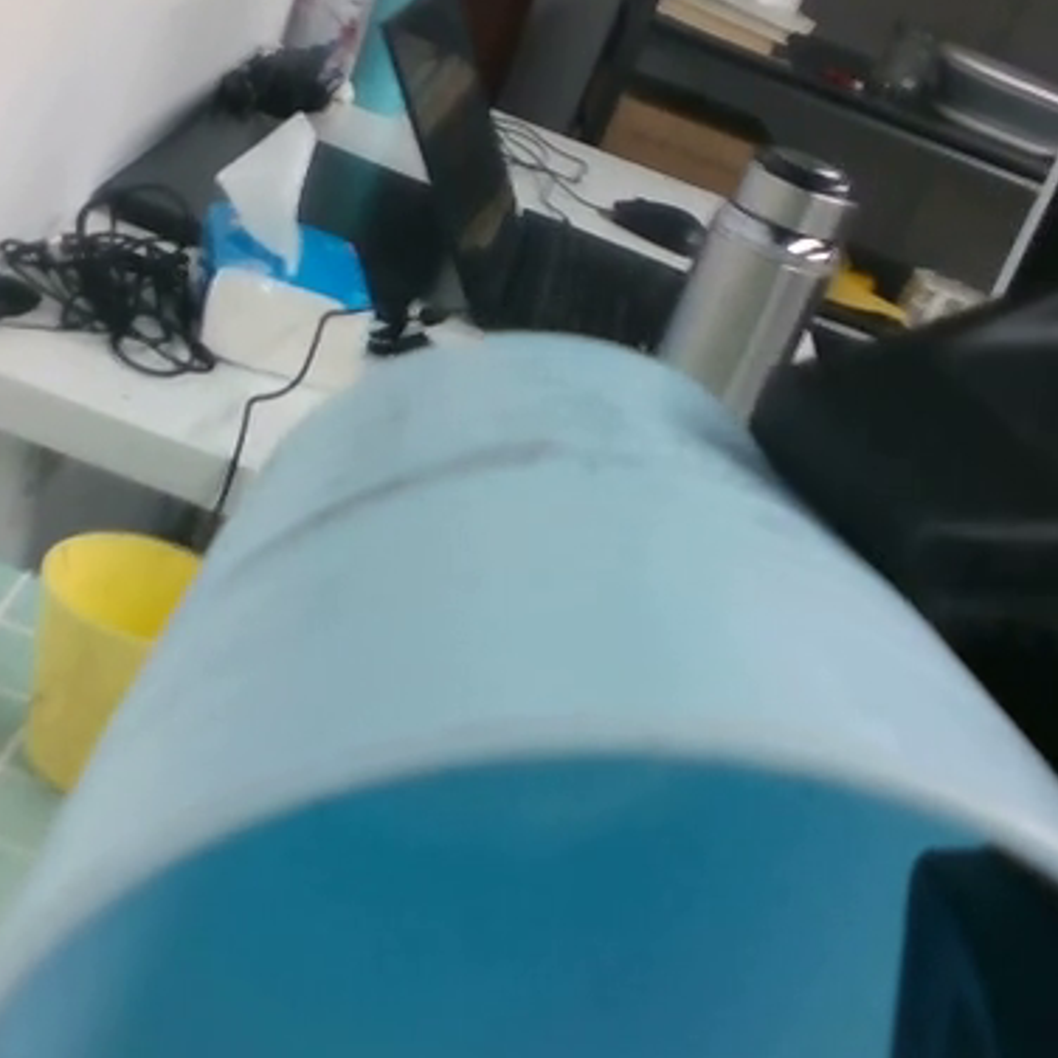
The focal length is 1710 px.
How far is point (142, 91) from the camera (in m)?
1.29
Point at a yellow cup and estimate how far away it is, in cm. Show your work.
Location: (116, 586)
Edge pixels: (28, 725), (138, 535)
Span in the image = sqrt((138 - 28)^2 + (725 - 535)^2) = 220 px
Actual span ≈ 8.6 cm
Distance = focal length * actual span / span in the image = 1710 * 8.6 / 220 = 66.8 cm
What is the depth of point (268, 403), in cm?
108.7
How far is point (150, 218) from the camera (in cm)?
127.6
